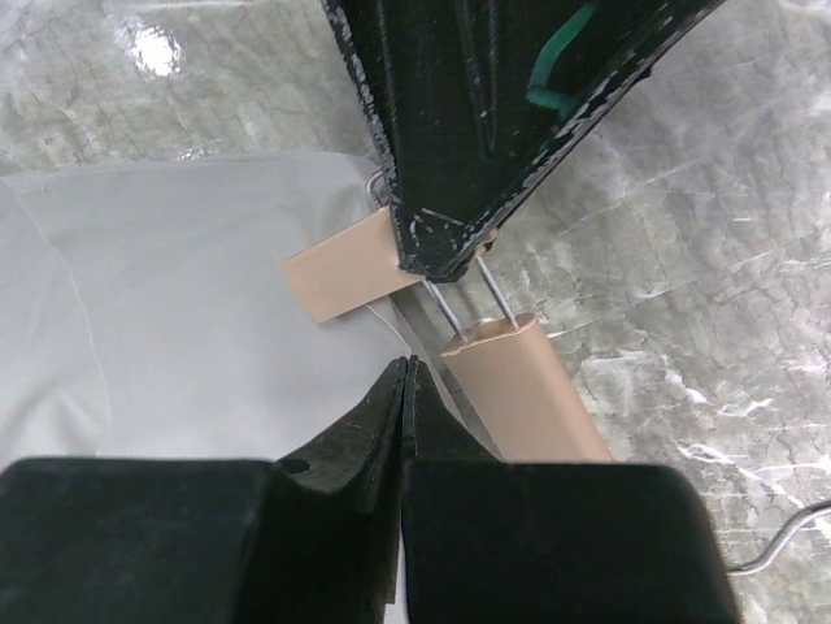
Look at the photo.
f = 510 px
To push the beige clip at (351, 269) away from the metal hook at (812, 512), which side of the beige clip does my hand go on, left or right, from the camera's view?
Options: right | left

right

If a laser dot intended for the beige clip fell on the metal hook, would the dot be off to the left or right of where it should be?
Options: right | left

right

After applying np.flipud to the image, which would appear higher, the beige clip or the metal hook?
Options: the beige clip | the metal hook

the metal hook

